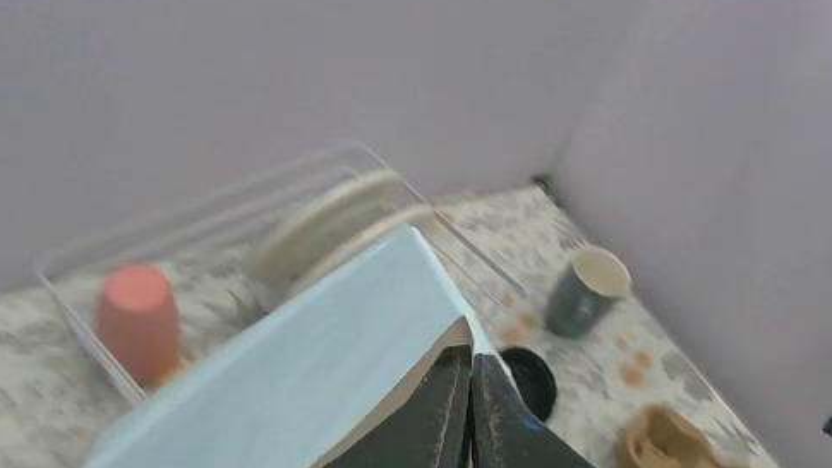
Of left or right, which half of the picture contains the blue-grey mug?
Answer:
right
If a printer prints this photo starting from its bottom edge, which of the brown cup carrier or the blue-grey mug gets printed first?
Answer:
the brown cup carrier
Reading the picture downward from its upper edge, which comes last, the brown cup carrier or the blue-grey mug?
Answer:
the brown cup carrier
